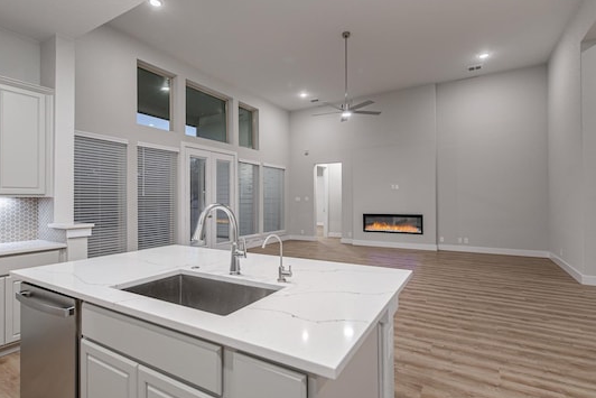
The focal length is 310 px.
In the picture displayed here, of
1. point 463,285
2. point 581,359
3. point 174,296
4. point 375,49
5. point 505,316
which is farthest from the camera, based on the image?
point 375,49

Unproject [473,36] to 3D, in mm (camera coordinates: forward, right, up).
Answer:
(5180, 2901, 2694)

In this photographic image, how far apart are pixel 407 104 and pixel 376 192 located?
7.53ft

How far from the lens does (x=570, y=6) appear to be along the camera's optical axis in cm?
443

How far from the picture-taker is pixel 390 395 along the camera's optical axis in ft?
4.59

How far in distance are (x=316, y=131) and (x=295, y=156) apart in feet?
3.22

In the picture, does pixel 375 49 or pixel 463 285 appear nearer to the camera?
pixel 463 285

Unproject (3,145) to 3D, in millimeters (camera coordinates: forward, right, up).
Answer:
(2847, -2784, 508)

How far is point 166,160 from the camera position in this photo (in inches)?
216

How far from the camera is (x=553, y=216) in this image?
6052 millimetres

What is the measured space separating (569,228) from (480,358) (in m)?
3.94

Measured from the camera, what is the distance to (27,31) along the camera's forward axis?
10.6 ft

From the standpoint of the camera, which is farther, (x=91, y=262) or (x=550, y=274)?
(x=550, y=274)

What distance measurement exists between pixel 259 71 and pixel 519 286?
5870 millimetres

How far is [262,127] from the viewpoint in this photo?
828 centimetres

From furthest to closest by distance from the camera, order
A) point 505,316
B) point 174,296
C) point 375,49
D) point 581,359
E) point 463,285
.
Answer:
point 375,49
point 463,285
point 505,316
point 581,359
point 174,296

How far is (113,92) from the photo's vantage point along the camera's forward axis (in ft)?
14.9

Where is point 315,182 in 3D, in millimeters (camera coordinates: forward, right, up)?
(9110, 502, 496)

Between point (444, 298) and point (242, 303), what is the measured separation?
10.6ft

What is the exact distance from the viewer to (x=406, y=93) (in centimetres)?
776

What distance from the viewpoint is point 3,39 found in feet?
10.4

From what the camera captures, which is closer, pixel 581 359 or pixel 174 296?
pixel 174 296

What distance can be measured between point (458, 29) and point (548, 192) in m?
3.94
